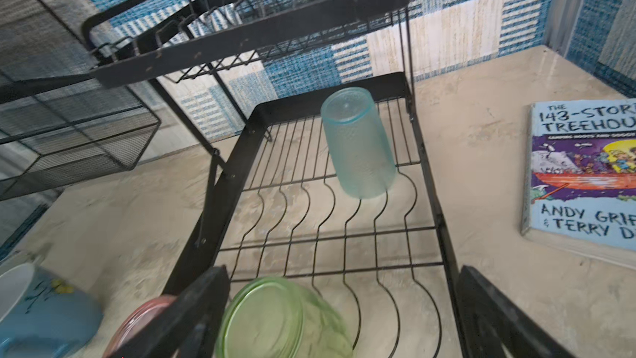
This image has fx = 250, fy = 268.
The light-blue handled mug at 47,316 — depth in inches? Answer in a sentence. Along the camera's viewing axis, the light-blue handled mug at 47,316 is 11.0 inches out.
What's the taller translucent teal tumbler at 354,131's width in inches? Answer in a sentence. The taller translucent teal tumbler at 354,131 is roughly 2.7 inches across.
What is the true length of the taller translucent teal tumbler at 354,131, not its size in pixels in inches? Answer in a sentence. End to end, the taller translucent teal tumbler at 354,131 spans about 5.5 inches.
